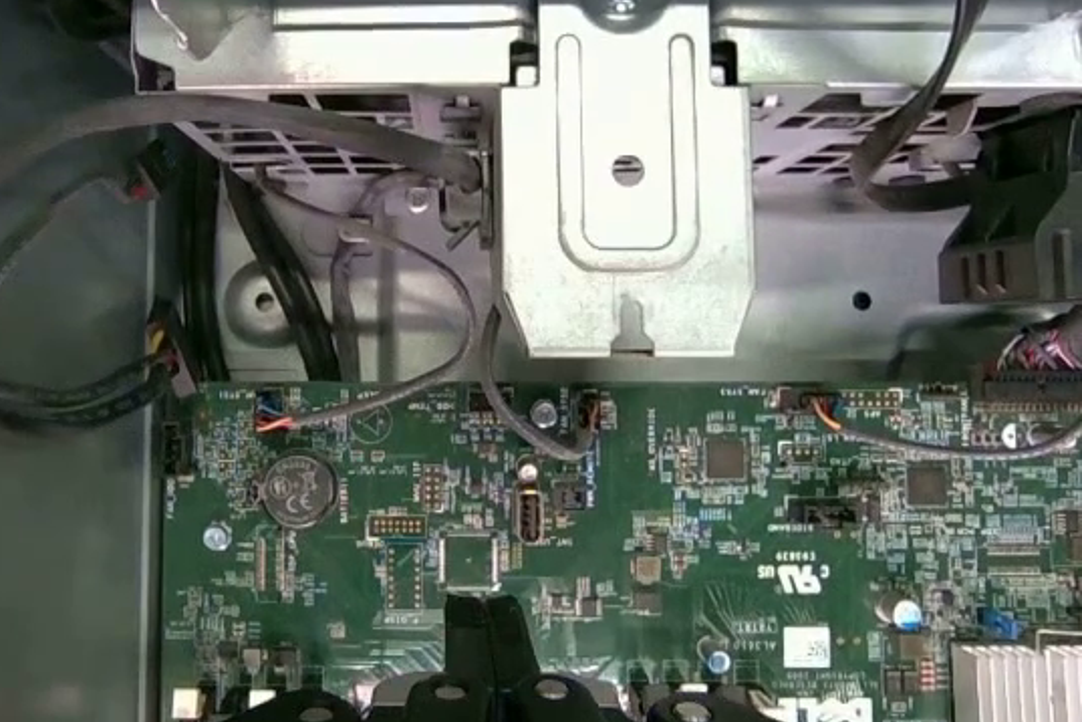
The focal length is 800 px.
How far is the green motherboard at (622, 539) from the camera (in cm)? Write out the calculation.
Physical size ≈ 8.5 cm
Opposite edges: (618, 684), (628, 385)
Size in the image = sqrt((628 - 618)^2 + (684 - 385)^2) = 299 px
Distance = focal length * physical size / size in the image = 800 * 8.5 / 299 = 22.7 cm
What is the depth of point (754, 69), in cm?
15.6
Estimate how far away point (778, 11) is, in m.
0.154
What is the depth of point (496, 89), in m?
0.158
